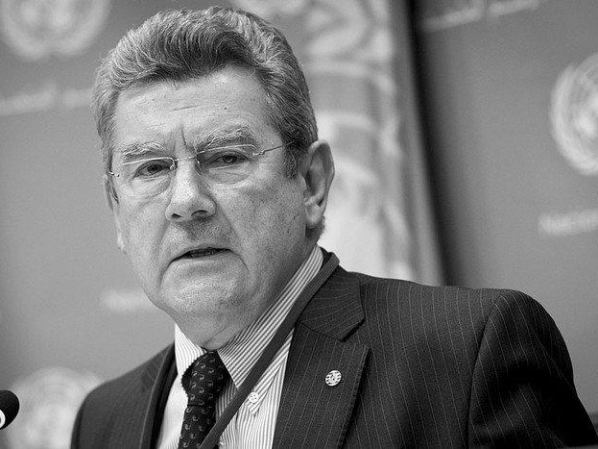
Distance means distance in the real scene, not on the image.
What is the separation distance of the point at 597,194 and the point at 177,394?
2.99 metres

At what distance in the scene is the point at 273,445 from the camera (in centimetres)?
424

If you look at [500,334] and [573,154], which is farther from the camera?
[573,154]

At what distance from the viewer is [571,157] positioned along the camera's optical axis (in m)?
7.78

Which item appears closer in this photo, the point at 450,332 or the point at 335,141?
the point at 450,332

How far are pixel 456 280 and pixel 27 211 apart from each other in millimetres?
2629

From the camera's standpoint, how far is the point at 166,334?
355 inches

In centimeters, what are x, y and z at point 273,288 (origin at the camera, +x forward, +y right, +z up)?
(475, -7, -17)

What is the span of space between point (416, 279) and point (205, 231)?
3575 mm

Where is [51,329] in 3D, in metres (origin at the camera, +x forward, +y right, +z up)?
(9.46, -1.33, -0.56)

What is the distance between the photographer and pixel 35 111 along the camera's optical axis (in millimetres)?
9810

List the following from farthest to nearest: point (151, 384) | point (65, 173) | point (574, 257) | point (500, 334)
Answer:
point (65, 173) → point (574, 257) → point (151, 384) → point (500, 334)

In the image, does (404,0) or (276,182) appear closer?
(276,182)

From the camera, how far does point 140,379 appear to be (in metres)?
5.77

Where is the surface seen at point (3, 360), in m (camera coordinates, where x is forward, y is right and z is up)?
(9.49, -1.59, -0.73)

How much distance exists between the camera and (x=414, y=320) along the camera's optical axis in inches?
178

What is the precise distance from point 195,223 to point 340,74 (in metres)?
4.05

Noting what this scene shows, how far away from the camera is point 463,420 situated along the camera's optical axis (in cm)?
407

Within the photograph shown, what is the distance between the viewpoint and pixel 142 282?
4.90 m

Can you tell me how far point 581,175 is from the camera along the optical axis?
7.73 metres

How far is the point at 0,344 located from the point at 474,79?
300 centimetres

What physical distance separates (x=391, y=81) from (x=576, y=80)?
975 mm

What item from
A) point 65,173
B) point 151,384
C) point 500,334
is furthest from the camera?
point 65,173
